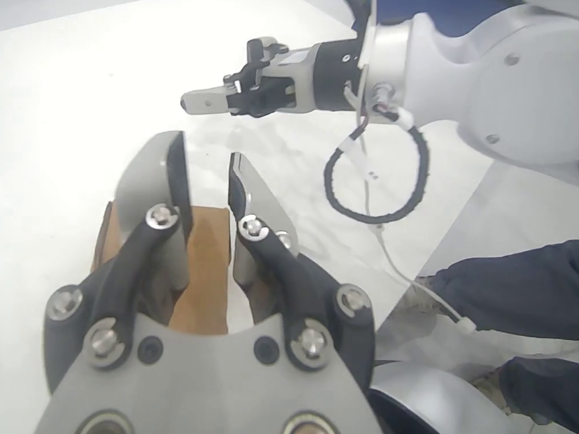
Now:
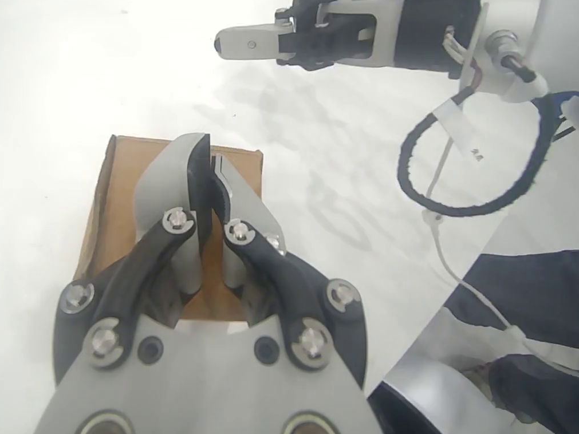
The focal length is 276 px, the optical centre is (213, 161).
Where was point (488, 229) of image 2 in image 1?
[438, 236]
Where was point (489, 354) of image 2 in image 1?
[498, 359]
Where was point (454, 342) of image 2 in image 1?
[462, 351]
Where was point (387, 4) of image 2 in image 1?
[302, 67]
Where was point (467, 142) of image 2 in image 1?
[364, 167]
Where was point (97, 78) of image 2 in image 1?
[90, 134]
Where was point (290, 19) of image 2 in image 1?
[235, 82]
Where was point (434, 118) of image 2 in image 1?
[341, 151]
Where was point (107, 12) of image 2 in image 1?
[97, 76]
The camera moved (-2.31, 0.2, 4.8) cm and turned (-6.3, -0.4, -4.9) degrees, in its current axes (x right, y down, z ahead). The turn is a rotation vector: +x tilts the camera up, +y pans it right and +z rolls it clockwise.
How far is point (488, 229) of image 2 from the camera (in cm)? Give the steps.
In image 1: (438, 236)
Lens distortion: too large to triangulate
Estimated depth ≈ 24.9 cm
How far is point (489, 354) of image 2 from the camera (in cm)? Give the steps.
In image 1: (498, 359)
Lens distortion: too large to triangulate
Estimated depth ≈ 78.9 cm
